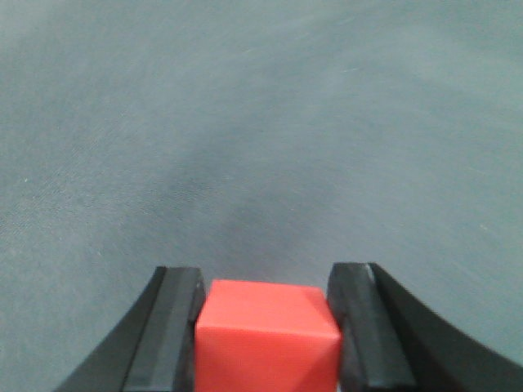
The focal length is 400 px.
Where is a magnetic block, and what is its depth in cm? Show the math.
Location: (270, 336)
Edge pixels: (195, 336), (341, 336)
Size in the image = 341 - 195 = 146 px
Physical size ≈ 3.3 cm
Distance from the camera = focal length · physical size / size in the image = 400 · 3.3 / 146 = 9.0 cm
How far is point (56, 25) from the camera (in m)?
0.415
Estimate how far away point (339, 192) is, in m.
0.350
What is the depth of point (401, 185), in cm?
35.6
